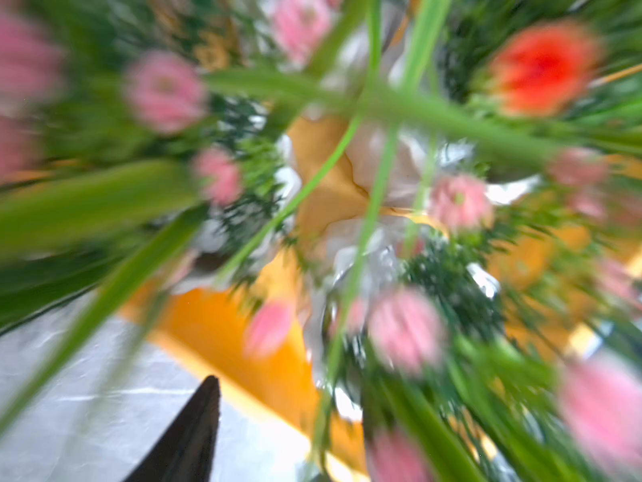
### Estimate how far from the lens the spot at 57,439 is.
That's 192 mm.

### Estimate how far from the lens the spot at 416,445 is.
That's 65 mm.

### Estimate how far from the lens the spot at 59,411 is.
That's 190 mm.

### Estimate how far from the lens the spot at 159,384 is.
That's 195 mm.

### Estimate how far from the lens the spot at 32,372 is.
That's 186 mm.

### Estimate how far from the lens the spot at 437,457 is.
That's 61 mm.

